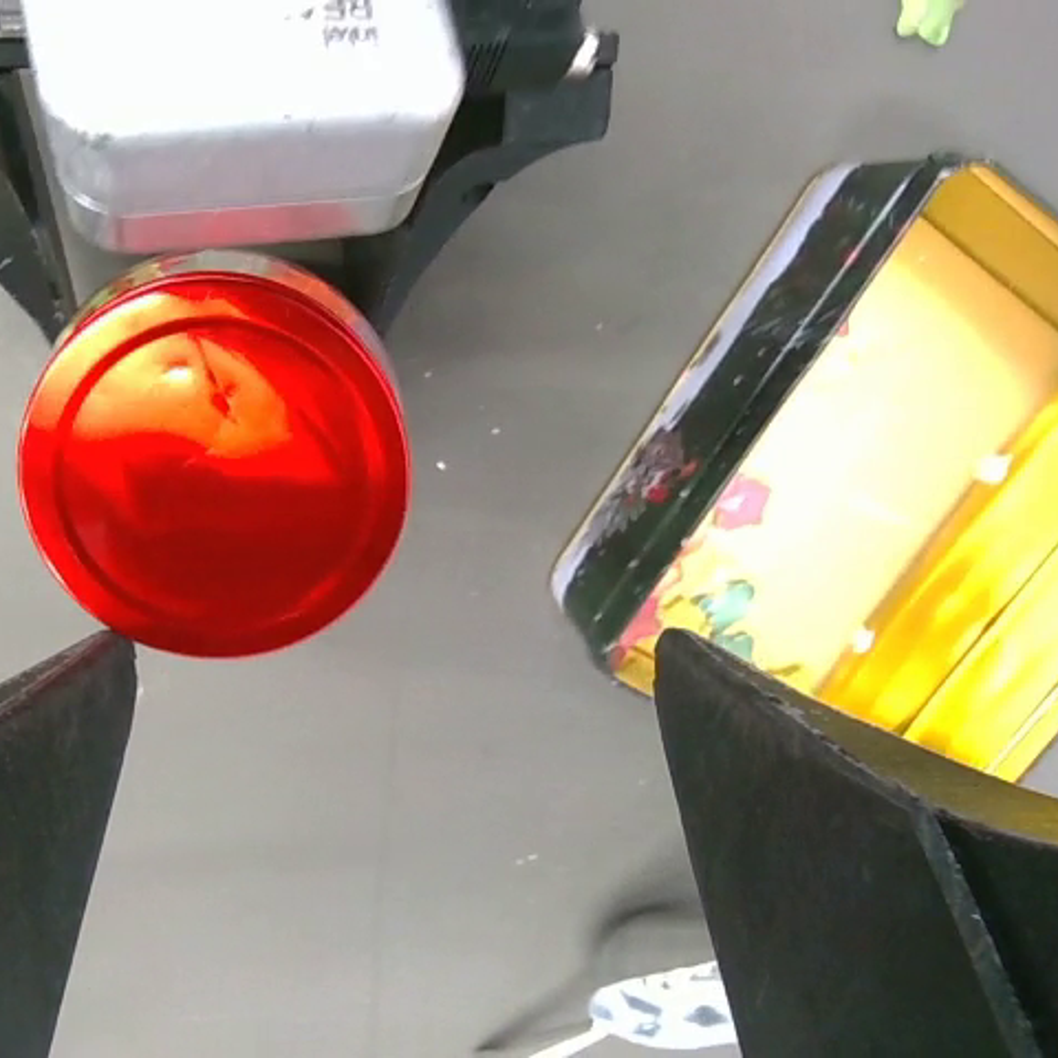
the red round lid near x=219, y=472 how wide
Around 5.7 cm across.

